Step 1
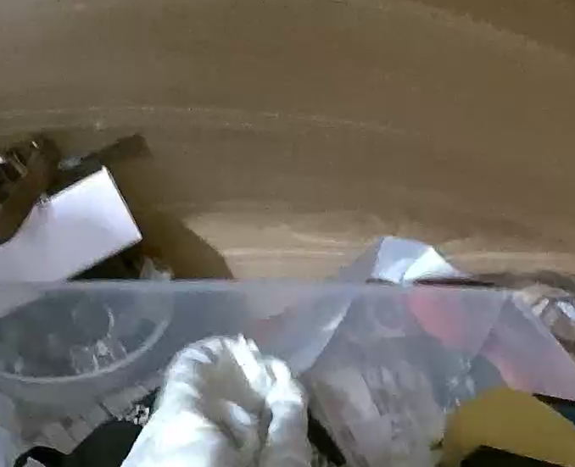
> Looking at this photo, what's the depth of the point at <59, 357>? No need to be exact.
Approximately 8 inches.
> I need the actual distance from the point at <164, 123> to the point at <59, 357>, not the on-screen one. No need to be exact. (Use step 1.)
Approximately 5 inches.
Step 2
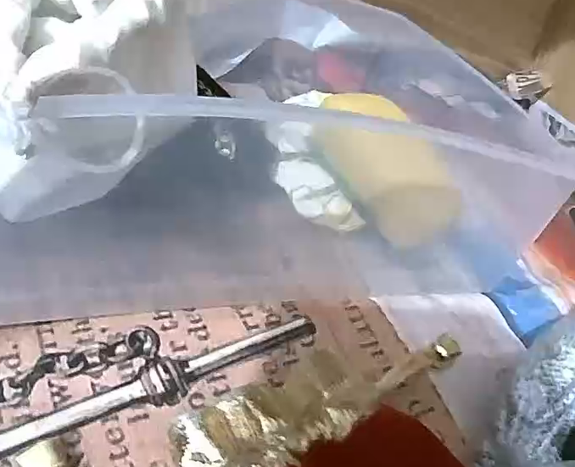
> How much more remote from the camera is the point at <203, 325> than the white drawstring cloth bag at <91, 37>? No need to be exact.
Approximately 2 inches.
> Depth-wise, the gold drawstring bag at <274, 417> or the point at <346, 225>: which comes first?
The gold drawstring bag at <274, 417>.
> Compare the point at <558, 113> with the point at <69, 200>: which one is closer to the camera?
The point at <69, 200>.
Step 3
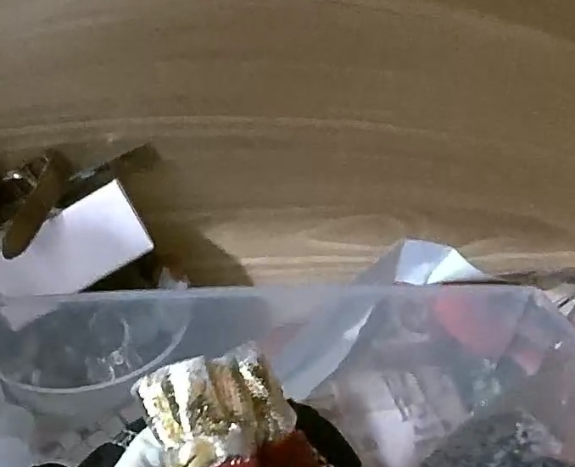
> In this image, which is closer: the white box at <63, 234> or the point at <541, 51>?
The white box at <63, 234>.
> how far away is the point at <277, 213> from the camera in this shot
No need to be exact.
Approximately 12 inches.
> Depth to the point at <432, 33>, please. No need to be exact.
Approximately 11 inches.
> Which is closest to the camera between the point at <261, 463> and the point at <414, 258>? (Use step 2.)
The point at <261, 463>.
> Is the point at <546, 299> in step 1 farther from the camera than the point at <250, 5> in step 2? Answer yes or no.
Yes.
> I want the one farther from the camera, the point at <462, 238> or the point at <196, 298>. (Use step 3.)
The point at <462, 238>.
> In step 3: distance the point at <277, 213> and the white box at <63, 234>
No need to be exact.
Approximately 5 inches.
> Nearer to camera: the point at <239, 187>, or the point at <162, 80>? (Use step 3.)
The point at <162, 80>.
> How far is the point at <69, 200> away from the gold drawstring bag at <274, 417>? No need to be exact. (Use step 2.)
Approximately 3 inches.
